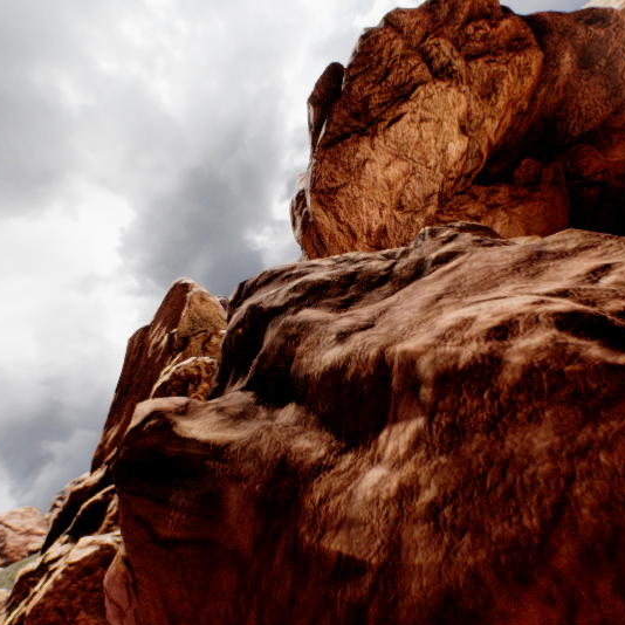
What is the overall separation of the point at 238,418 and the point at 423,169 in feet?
84.1

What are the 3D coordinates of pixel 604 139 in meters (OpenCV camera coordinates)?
(25.00, -14.76, 31.63)

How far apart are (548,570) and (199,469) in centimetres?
534

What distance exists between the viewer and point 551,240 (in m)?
7.61

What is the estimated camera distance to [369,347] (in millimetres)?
5986

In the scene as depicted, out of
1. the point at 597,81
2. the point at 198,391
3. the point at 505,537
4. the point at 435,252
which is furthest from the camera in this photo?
the point at 597,81

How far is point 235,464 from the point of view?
6.16 meters

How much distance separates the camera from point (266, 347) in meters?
8.56

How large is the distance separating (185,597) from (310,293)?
6.83m

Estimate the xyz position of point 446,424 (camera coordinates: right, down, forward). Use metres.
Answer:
(1.57, 1.31, 4.32)

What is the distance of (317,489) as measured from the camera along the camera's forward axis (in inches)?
203

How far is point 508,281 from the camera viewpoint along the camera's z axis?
5.85 m

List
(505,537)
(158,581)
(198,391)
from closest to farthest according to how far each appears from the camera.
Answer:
(505,537) → (158,581) → (198,391)

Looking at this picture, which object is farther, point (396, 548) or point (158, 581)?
point (158, 581)

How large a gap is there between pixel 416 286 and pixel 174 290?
23.0 metres

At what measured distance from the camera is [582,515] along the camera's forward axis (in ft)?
10.0

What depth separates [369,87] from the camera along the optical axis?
27900 millimetres

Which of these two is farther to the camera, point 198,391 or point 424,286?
point 198,391

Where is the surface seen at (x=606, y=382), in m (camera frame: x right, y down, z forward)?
(2.77, 0.65, 3.44)

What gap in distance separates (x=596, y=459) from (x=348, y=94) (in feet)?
104

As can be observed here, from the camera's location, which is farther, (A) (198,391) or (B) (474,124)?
(B) (474,124)

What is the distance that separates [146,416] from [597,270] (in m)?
8.74

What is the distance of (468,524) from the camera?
358 cm
